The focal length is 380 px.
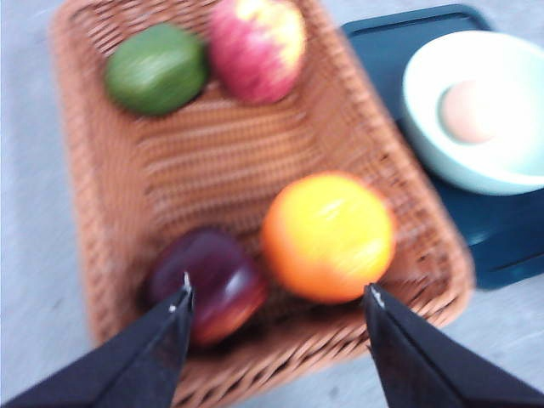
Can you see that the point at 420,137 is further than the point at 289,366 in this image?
Yes

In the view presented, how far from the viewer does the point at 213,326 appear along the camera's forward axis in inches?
7.56

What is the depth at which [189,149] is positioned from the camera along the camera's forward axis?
295 mm

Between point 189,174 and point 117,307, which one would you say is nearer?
point 117,307

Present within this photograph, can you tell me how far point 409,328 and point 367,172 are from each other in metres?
0.174

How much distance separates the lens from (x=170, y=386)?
0.103 m

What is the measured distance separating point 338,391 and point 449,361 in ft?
0.581

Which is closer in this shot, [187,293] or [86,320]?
[187,293]

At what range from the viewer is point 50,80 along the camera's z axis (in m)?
0.331

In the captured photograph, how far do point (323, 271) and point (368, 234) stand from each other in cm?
3.2

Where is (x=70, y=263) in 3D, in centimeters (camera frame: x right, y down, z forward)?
(-14.4, 4.1, 26.2)

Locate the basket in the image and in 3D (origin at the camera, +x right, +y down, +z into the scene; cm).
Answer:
[93,205], at (-10.3, 0.1, 21.2)

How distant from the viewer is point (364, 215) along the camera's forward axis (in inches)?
8.39

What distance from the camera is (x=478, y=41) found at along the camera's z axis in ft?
1.047

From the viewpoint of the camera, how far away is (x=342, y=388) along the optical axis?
9.40 inches

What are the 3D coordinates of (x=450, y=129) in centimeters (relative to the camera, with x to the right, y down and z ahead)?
(14.4, -6.4, 33.5)

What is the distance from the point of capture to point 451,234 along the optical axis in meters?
0.221

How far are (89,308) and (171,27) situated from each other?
7.84 inches
